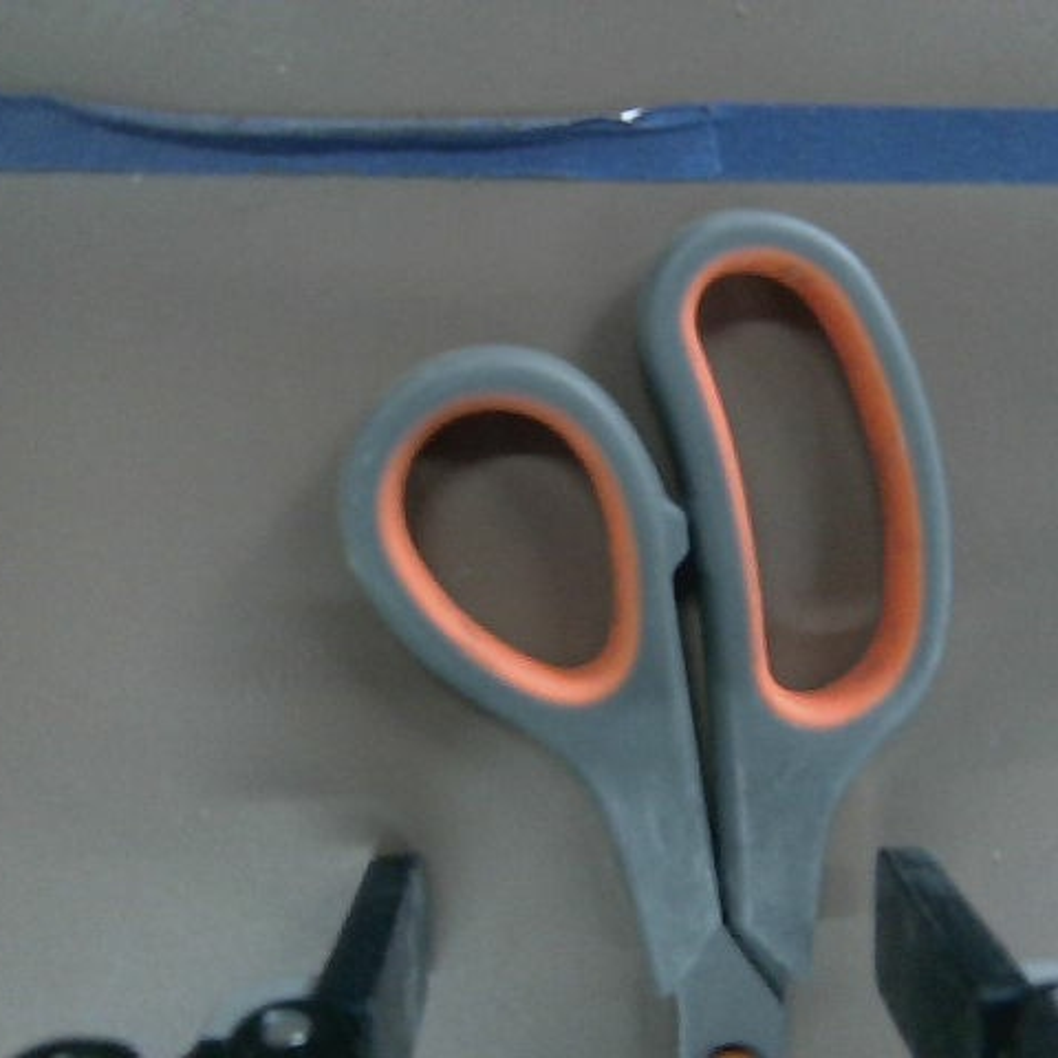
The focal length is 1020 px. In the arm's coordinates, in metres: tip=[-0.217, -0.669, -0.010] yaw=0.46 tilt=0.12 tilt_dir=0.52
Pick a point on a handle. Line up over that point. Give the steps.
Handle: pixel (779, 781)
Going straight down, the gripper lands at: (647, 900)
Offset right in the picture ≈ 0.015 m
Offset up in the picture ≈ 0.025 m
Picture right, in the arm's axes = (cos(yaw), sin(yaw)) = (cos(0.46), sin(0.46)) = (0.896, 0.444)
Picture up, in the arm's axes = (-sin(yaw), cos(yaw)) = (-0.444, 0.896)
Move = offset right * picture right + offset up * picture up = 0.015 * (0.896, 0.444) + 0.025 * (-0.444, 0.896) = (0.002, 0.029) m
Target = tip + move = (-0.217, -0.669) + (0.002, 0.029) = (-0.215, -0.640) m
Length of the move = sqrt(0.002^2 + 0.029^2) = 0.029 m
Lined up already (within 0.02 m)? 0.029 >= 0.02, so no
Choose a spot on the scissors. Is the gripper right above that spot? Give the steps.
Scissors: pixel (726, 882)
Going straight down, the gripper lands at: (647, 900)
Offset right in the picture ≈ 0.008 m
Offset up in the picture ≈ 0.011 m
Picture right, in the arm's axes = (cos(yaw), sin(yaw)) = (cos(0.46), sin(0.46)) = (0.896, 0.444)
Picture up, in the arm's axes = (-sin(yaw), cos(yaw)) = (-0.444, 0.896)
Move = offset right * picture right + offset up * picture up = 0.008 * (0.896, 0.444) + 0.011 * (-0.444, 0.896) = (0.002, 0.013) m
Target = tip + move = (-0.217, -0.669) + (0.002, 0.013) = (-0.215, -0.656) m
Length of the move = sqrt(0.002^2 + 0.013^2) = 0.013 m
Lined up (within 0.02 m)? 0.013 < 0.02, so yes
